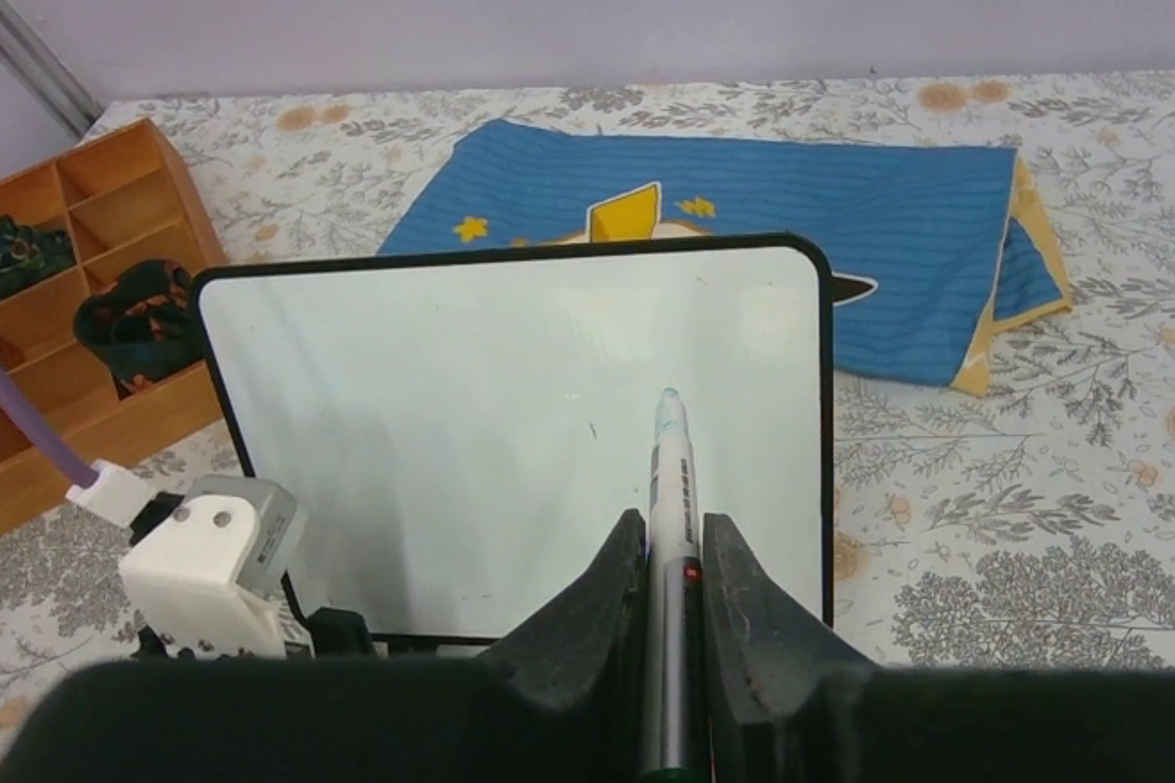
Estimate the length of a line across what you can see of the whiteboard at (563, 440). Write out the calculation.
True size ≈ 29.3 cm
Endpoints: (244, 459), (830, 425)
Size in pixels = √((830 - 244)² + (459 - 425)²) = 587 px
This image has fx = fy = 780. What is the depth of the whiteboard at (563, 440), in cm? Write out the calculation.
Depth = focal length · true size / size in pixels = 780 · 29.3 / 587 = 38.9 cm
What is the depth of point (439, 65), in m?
0.74
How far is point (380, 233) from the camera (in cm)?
64.9
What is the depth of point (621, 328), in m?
0.34
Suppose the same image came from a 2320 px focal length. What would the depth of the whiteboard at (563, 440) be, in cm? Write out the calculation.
Depth = focal length · true size / size in pixels = 2320 · 29.3 / 587 = 115.8 cm
